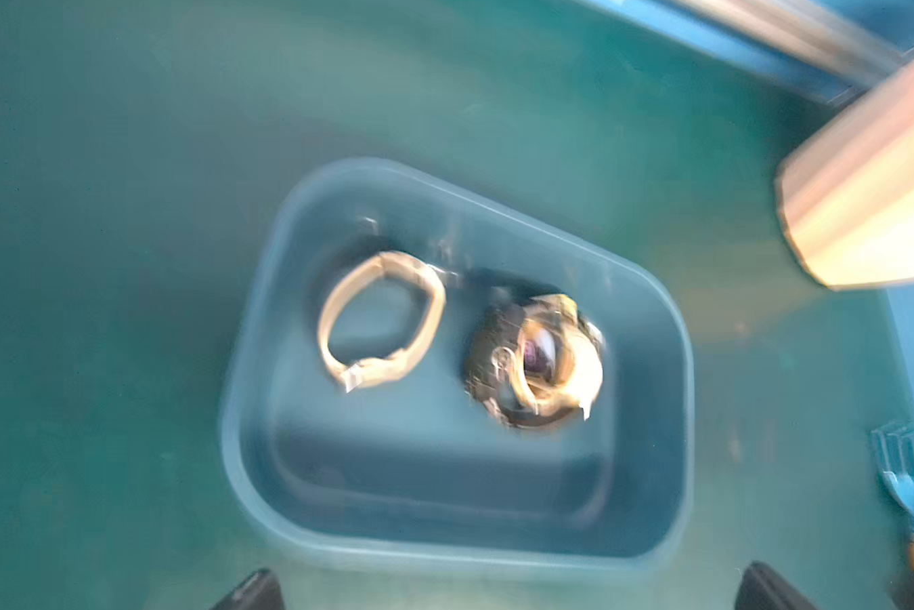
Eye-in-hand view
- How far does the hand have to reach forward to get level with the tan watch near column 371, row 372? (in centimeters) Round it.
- 14 cm
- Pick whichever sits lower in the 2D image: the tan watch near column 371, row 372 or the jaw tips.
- the jaw tips
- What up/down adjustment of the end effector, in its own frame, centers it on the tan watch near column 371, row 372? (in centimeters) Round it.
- 5 cm down
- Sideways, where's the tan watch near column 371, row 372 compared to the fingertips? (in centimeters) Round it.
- 7 cm to the left
